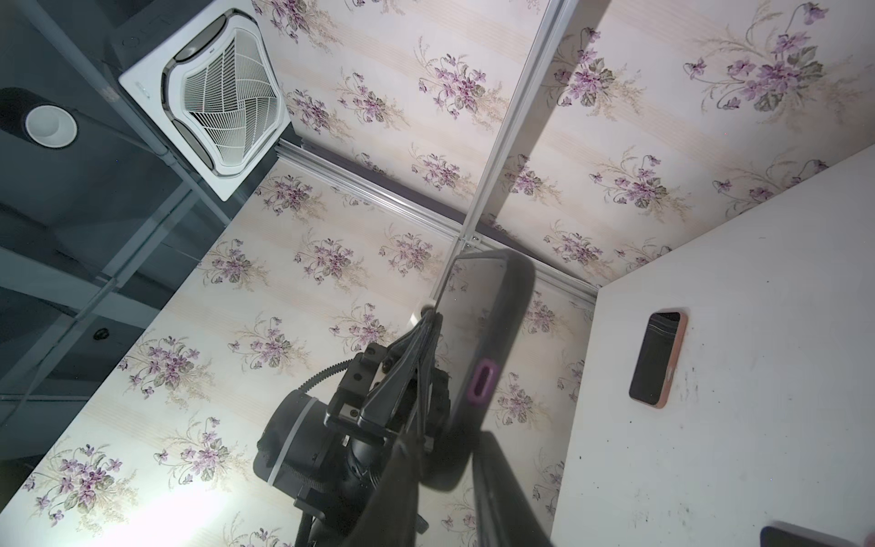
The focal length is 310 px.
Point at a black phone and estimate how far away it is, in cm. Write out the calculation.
Pixel: (666, 325)
Edge pixels: (646, 403), (669, 310)
Apparent size = √((669 - 646)² + (403 - 310)²) = 96 px
True size ≈ 15.0 cm
Distance from the camera = focal length · true size / apparent size = 310 · 15.0 / 96 = 48.4 cm
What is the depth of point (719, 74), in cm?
39.0
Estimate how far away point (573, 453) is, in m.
0.632
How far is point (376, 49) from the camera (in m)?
0.584
